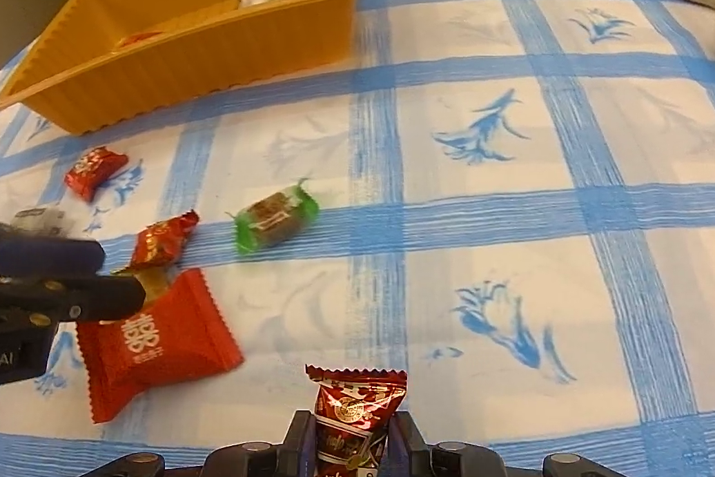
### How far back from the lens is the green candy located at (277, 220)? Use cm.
23.6 cm.

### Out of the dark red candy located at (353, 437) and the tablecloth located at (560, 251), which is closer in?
The dark red candy.

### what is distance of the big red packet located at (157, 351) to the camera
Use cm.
19.9 cm.

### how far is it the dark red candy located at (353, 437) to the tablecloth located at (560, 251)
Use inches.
5.2 in.

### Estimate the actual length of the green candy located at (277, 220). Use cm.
4.2 cm.

